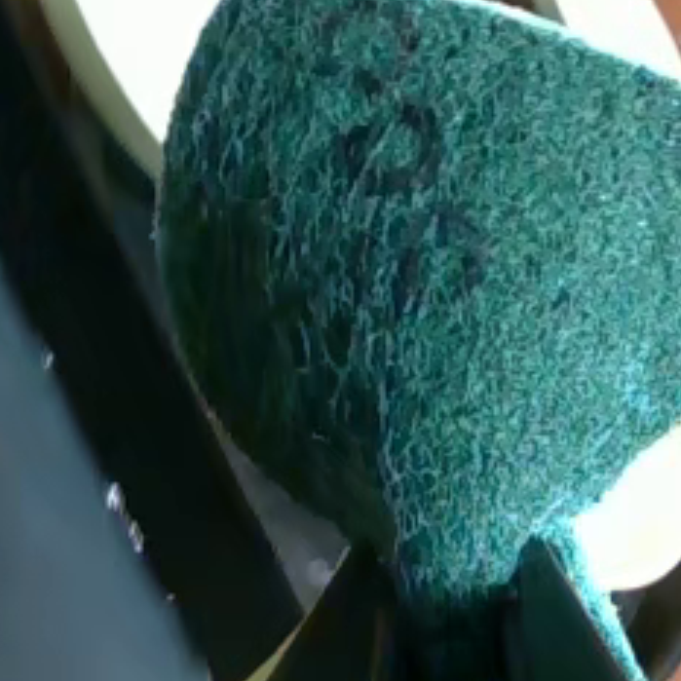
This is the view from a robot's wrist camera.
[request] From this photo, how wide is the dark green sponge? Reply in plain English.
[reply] It measures about 5.7 cm.
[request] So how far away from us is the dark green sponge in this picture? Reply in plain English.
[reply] Somewhere near 8.4 cm.
